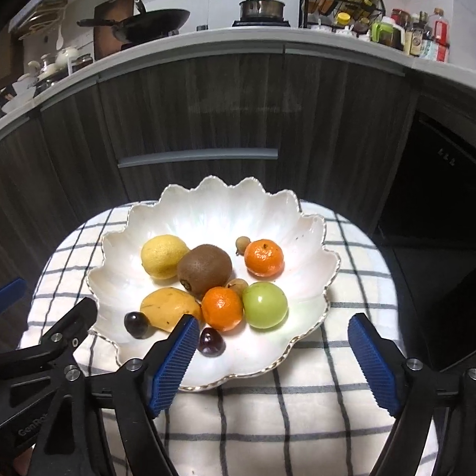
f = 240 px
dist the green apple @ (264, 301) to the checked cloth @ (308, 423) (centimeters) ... 13.4
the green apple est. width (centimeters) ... 4.3
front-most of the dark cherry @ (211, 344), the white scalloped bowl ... dark cherry
